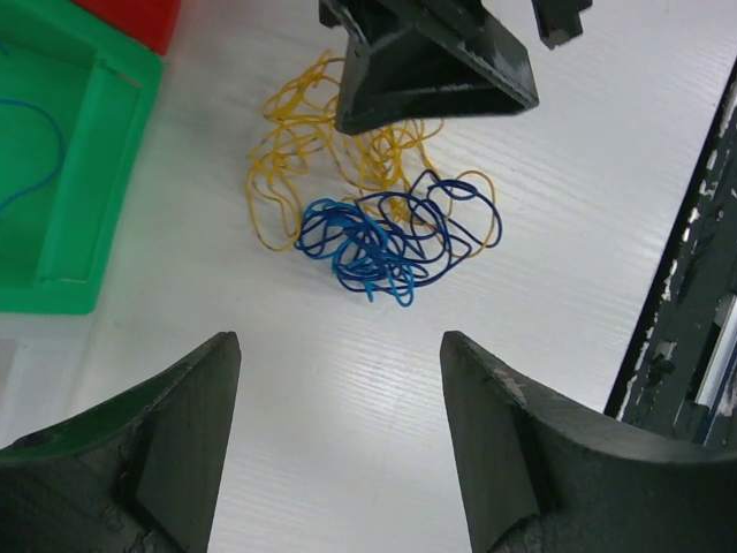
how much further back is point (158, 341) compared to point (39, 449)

roughly 190 mm

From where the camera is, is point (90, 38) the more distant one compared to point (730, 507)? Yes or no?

yes

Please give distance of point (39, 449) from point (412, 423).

roughly 239 mm

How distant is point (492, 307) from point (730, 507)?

roughly 246 mm

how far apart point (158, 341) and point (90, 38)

roughly 143 mm

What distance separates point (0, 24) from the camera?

roughly 197 mm

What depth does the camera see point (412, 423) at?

roughly 284 mm

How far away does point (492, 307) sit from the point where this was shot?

roughly 286 mm

